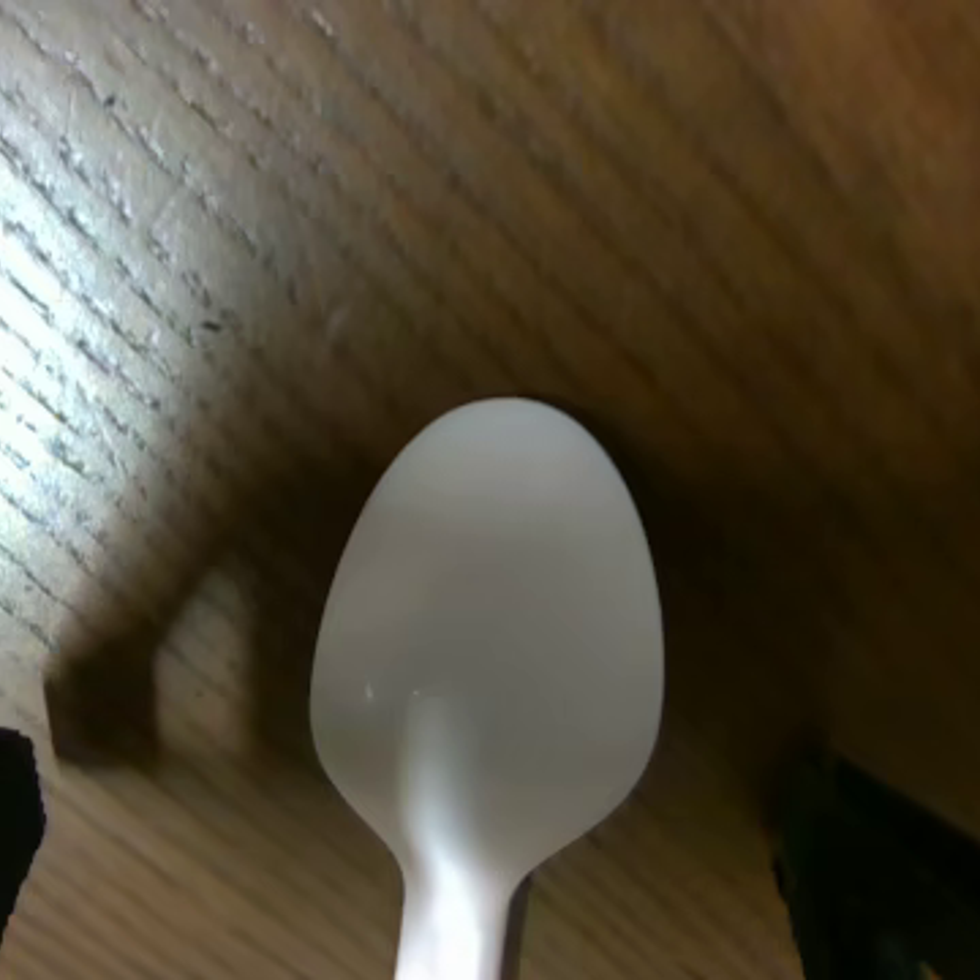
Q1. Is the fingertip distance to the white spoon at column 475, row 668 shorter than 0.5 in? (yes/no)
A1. no

